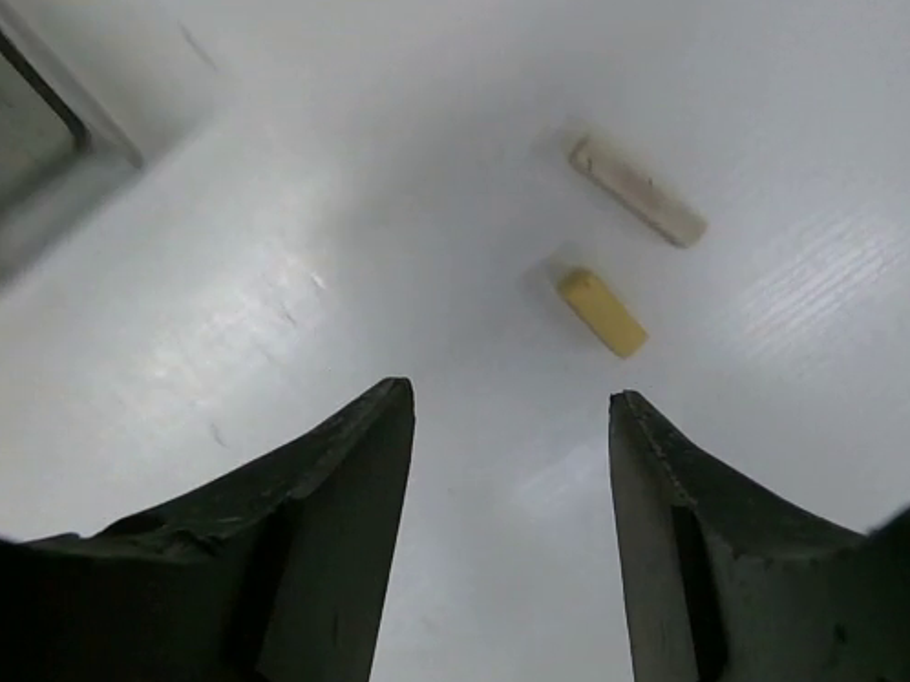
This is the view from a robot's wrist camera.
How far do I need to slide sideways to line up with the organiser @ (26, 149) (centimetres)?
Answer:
16.2 left
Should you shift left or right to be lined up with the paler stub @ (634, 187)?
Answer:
right
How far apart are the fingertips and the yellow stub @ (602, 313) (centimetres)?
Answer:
11.3
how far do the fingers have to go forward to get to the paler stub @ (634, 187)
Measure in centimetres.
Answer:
11.5
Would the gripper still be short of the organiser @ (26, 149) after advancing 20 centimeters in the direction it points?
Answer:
No.
